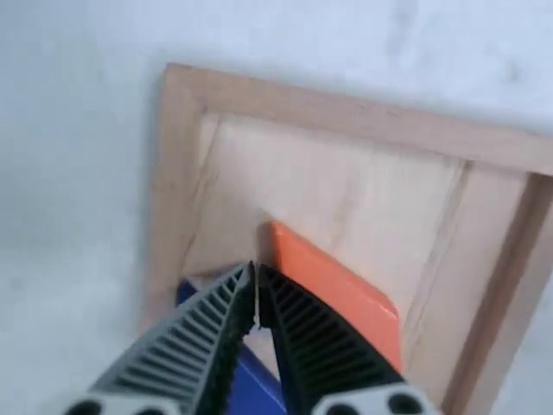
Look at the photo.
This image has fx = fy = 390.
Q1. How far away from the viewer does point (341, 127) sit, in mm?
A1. Roughly 96 mm

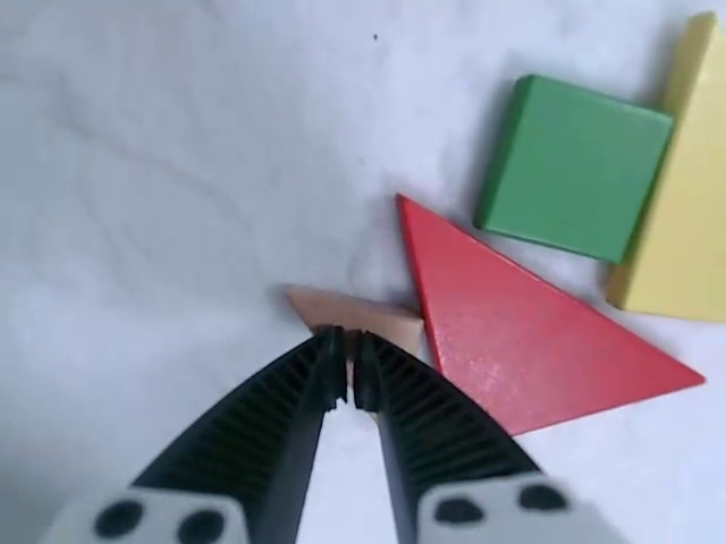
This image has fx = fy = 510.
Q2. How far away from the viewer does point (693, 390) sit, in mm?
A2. Roughly 145 mm

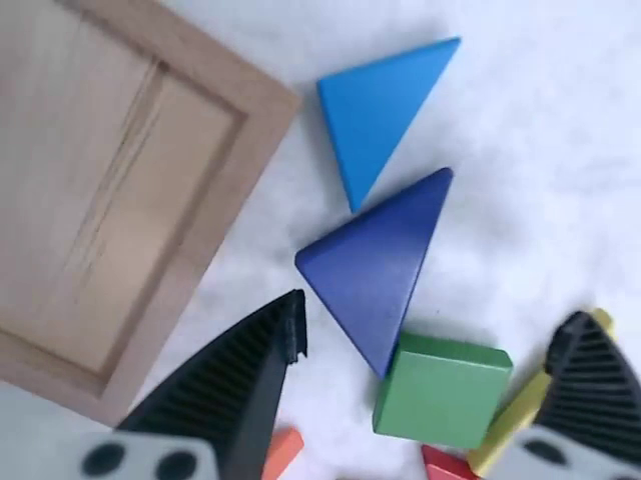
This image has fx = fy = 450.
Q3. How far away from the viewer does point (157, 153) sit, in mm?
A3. Roughly 128 mm

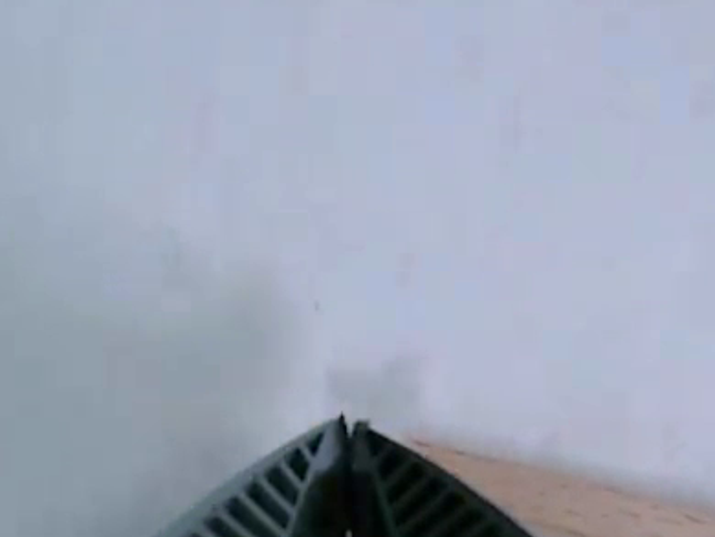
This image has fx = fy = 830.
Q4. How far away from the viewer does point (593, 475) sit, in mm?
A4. Roughly 144 mm

